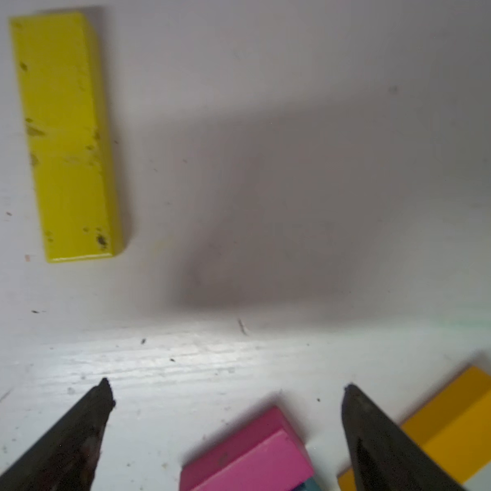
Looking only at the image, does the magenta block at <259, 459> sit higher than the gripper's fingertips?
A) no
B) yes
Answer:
A)
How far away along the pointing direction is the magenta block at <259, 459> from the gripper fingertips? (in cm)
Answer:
1.0 cm.
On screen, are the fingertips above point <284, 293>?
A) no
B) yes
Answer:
A)
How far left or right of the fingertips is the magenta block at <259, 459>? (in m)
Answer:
Right by 0.019 m.
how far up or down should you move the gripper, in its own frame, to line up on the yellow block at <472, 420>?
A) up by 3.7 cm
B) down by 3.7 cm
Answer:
B)
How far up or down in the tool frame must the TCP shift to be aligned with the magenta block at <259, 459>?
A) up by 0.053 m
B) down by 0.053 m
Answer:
B)
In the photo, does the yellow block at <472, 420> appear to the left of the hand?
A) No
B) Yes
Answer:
A)
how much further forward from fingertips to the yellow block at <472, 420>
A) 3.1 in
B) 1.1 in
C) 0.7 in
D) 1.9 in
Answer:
C)
